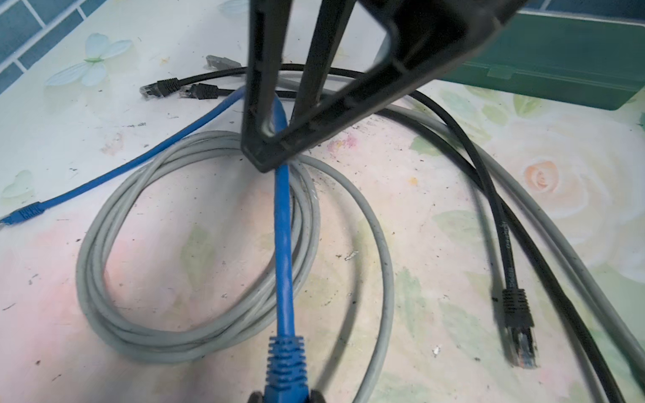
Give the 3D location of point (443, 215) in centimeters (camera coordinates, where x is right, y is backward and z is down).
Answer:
(9.2, -23.5, 1.3)

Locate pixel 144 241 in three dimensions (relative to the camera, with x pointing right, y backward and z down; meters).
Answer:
(-0.155, -0.224, 0.033)

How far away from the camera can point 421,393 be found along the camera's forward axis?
0.170 meters

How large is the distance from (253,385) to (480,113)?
0.287m

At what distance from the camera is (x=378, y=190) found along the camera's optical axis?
0.248m

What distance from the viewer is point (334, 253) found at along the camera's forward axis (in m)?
0.218

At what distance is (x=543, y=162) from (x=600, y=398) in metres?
0.159

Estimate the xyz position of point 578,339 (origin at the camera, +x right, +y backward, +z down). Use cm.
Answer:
(15.2, -18.4, 7.9)

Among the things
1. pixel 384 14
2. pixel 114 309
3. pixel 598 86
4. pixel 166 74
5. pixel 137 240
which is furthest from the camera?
pixel 166 74

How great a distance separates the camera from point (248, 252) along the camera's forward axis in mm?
218

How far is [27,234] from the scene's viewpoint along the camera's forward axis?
22.9cm

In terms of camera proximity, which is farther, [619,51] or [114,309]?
[619,51]

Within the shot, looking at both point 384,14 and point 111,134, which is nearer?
point 384,14

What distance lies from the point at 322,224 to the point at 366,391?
11.6 cm

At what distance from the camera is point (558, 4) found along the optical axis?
0.407 meters

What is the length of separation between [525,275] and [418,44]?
20.0 centimetres

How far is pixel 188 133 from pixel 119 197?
0.295 feet

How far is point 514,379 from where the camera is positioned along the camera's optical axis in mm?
176

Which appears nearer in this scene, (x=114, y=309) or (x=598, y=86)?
(x=114, y=309)

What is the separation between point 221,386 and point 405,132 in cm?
24.7

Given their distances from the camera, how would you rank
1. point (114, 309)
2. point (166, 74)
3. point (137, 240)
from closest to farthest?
point (114, 309) → point (137, 240) → point (166, 74)

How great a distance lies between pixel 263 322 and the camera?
0.185 meters

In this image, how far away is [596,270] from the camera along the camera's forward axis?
8.41 inches
